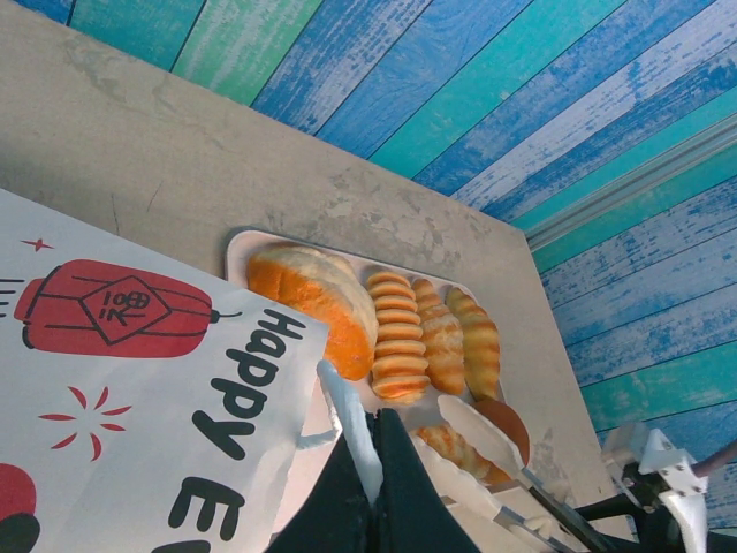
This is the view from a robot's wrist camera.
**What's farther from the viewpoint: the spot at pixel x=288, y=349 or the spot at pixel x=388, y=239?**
The spot at pixel x=388, y=239

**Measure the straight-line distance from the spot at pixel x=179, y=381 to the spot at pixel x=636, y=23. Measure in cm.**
64.8 cm

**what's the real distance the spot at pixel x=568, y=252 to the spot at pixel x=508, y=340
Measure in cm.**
32.2 cm

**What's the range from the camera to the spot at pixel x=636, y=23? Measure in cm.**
53.9 cm

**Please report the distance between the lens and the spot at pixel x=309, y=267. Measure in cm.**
39.8 cm

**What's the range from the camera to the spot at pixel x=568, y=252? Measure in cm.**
90.5 cm

